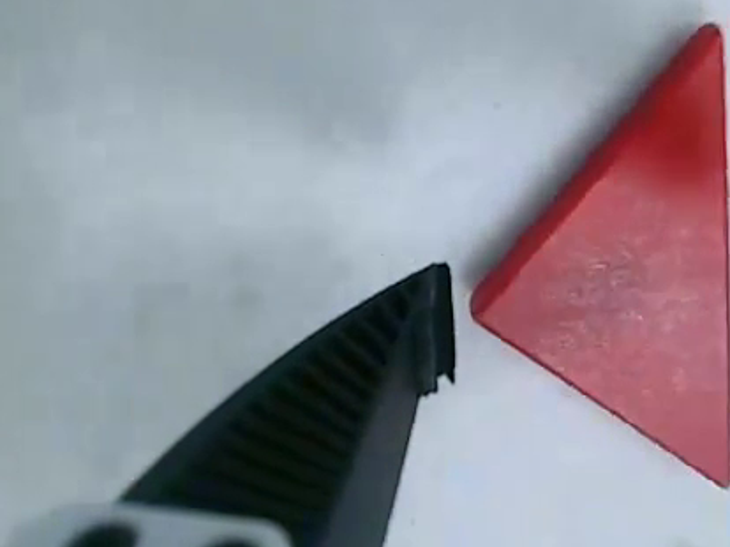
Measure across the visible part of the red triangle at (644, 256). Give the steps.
True size ≈ 5.0 cm
Edges: (504, 259), (726, 255)
Size in the image = √((726 - 504)² + (259 - 255)²) = 222 px
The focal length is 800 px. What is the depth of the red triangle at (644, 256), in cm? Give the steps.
Distance = focal length × true size / size in the image = 800 × 5.0 / 222 = 18.0 cm
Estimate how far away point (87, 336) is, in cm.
15.4
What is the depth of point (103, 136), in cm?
13.8
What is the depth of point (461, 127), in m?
0.15
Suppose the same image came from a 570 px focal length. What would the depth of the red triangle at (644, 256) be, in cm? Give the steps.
Distance = focal length × true size / size in the image = 570 × 5.0 / 222 = 12.8 cm
